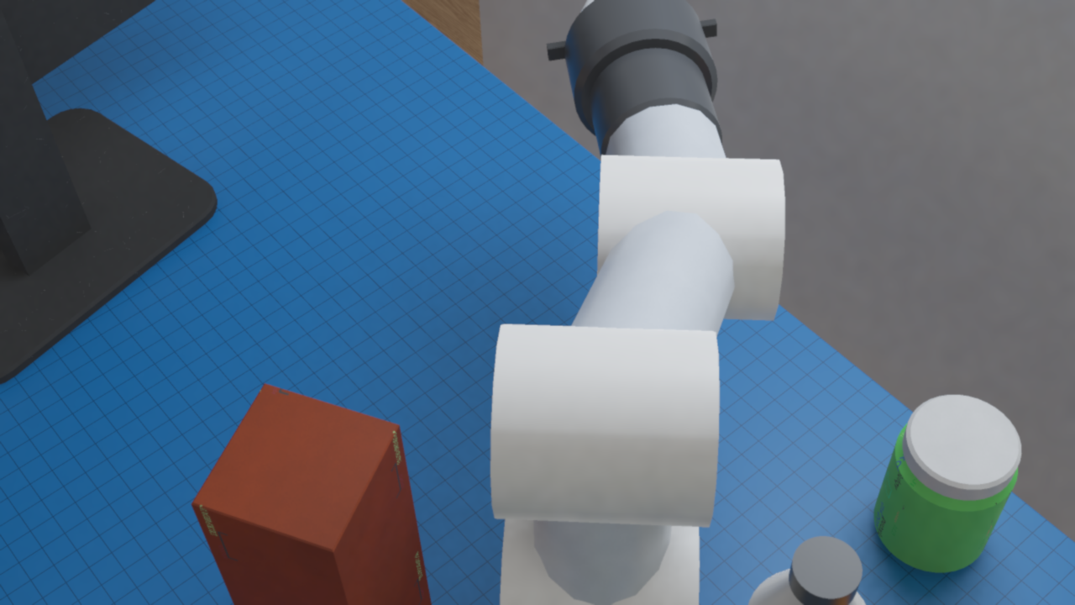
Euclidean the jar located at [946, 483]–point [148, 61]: 0.70 meters
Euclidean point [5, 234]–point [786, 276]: 0.88 meters
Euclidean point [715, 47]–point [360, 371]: 0.67 meters
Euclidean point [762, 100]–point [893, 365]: 0.32 meters
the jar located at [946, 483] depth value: 0.72 meters
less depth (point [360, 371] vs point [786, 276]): point [360, 371]
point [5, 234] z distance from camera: 0.91 meters
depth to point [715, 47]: 1.40 meters
